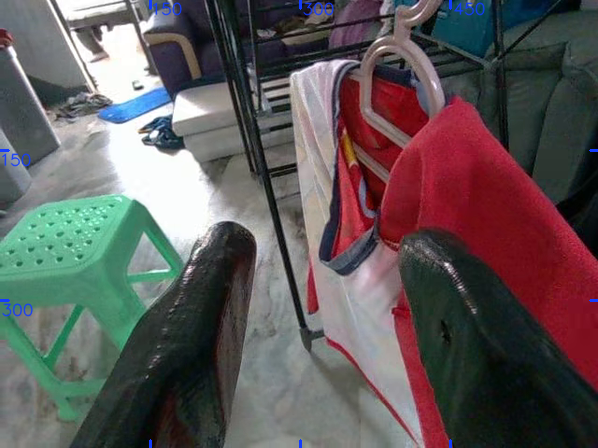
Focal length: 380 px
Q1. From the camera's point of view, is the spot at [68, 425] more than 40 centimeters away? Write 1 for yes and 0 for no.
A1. 1

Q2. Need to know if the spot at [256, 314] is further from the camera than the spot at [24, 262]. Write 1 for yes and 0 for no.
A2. 1

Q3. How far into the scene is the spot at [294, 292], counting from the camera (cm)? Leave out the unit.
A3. 85.7

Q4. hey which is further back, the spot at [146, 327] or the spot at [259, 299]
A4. spot at [259, 299]

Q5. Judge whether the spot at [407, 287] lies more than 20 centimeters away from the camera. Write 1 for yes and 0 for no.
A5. 0

